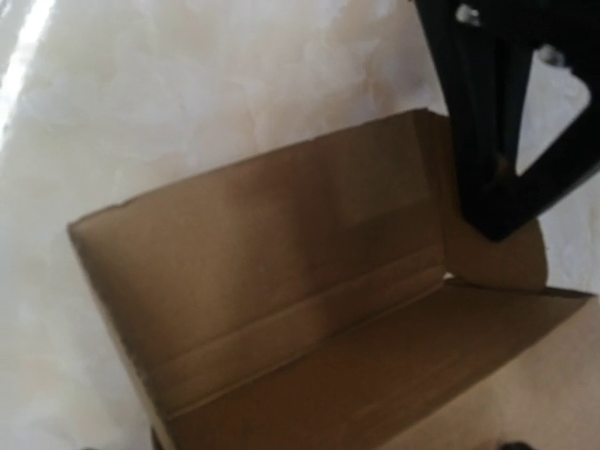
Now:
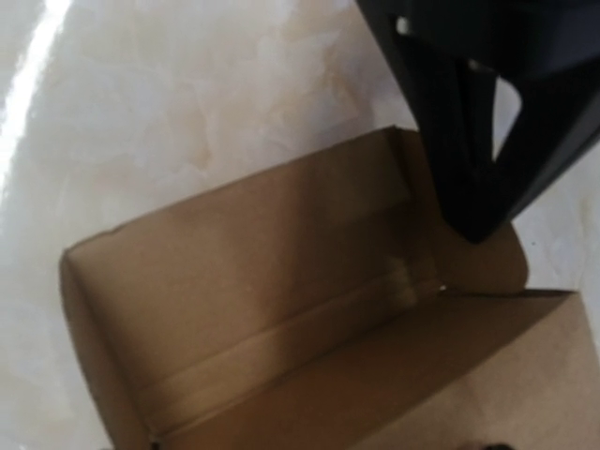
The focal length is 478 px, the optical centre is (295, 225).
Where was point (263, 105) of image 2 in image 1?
[309, 108]
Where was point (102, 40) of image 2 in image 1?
[154, 36]
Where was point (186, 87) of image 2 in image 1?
[235, 87]
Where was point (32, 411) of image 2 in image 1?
[79, 405]
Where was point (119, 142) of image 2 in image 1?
[171, 139]
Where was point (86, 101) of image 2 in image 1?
[138, 97]
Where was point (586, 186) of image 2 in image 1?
[595, 194]
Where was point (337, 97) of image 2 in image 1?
[376, 103]
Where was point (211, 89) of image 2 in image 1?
[260, 90]
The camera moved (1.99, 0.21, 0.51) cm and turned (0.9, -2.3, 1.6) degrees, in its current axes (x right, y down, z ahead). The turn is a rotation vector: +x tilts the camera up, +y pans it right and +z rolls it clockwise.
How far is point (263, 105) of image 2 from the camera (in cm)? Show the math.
Same point in image 1: (309, 108)
Lens distortion: small
Without the rotation = (309, 108) rotated by (-0.9, 2.3, -1.6) degrees = (325, 115)
Shift in x = 325 − 263 = 62 px
Pixels from centre = 325 − 295 = 30 px
Depth = (focal length × move right − pixels from centre × move ahead) / shift = (478 × 1.99 − 30 × 0.51) / 62 = (951.22 − 15.3) / 62 = 935.92 / 62 = 15.1 cm
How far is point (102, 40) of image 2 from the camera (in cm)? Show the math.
Same point in image 1: (154, 36)
Lens distortion: too large to triangulate
Depth ≈ 13.6 cm
